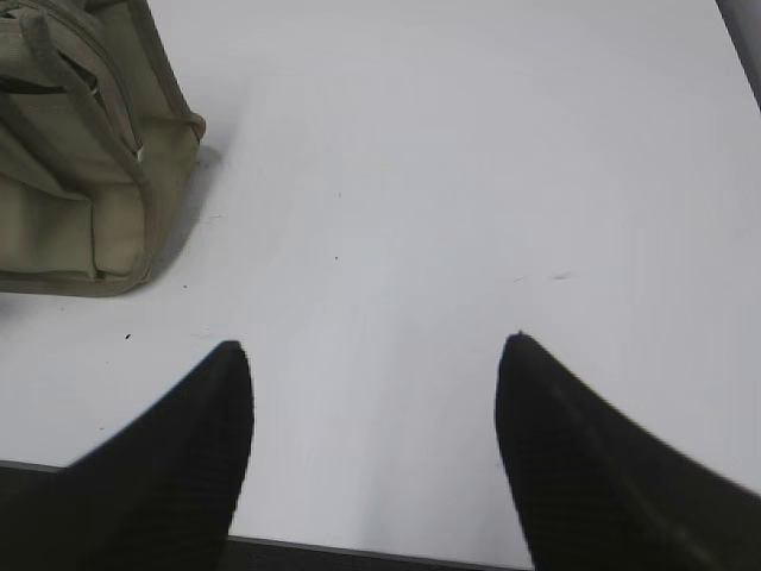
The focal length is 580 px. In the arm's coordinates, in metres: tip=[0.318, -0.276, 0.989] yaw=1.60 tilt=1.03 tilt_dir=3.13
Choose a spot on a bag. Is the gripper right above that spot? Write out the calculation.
Bag: at (83, 167)
Going straight down, the gripper lands at: (343, 553)
Offset right in the image ≈ -0.150 m
Offset up in the image ≈ 0.185 m
Image right, in the arm's axes = (cos(yaw), sin(yaw)) = (cos(1.60), sin(1.60)) = (-0.029, 1.000)
Image up, in the arm's axes = (-sin(yaw), cos(yaw)) = (-1.000, -0.029)
Move = offset right × image right + offset up × image up = -0.150 × (-0.029, 1.000) + 0.185 × (-1.000, -0.029) = (-0.181, -0.155) m
Target = tip + move = (0.318, -0.276) + (-0.181, -0.155) = (0.137, -0.431) m
Distance to move = √((-0.181)² + (-0.155)²) = 0.238 m
Lined up (within 0.02 m)? 0.238 ≥ 0.02, so no
